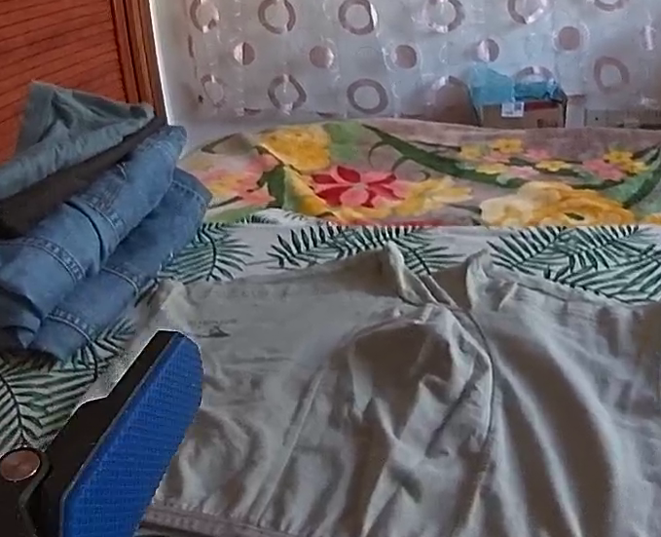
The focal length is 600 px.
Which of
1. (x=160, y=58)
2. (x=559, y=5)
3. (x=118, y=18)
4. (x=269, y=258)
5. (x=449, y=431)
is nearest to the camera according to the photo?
(x=449, y=431)

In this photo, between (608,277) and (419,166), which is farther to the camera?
(419,166)

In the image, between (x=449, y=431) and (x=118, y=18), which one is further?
(x=118, y=18)

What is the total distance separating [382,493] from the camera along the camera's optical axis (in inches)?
11.24

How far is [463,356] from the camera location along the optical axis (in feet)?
1.169

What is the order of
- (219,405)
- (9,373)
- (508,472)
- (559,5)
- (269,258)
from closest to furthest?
1. (508,472)
2. (219,405)
3. (9,373)
4. (269,258)
5. (559,5)

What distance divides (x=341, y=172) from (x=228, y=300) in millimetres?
947

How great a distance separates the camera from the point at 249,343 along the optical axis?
428 mm

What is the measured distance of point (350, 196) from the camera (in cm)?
128.6

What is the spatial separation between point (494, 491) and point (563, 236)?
0.289 metres

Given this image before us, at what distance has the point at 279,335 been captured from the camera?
1.421ft

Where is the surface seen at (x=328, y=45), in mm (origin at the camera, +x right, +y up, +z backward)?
(-22, 838, -2174)

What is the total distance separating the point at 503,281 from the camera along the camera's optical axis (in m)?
0.442

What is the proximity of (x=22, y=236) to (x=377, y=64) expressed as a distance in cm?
192.4

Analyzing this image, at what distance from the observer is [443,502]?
27.8 cm

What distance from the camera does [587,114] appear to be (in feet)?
6.539

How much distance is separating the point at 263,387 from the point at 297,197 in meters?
0.888

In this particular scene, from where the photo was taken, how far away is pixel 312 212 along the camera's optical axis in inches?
46.99

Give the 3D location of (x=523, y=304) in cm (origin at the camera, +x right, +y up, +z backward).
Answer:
(13.4, -2.7, -40.9)

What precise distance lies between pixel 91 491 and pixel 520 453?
10.29 inches

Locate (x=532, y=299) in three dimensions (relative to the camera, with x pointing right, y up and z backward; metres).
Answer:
(0.143, -0.024, -0.412)

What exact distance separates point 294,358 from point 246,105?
2.133m

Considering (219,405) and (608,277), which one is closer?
(219,405)
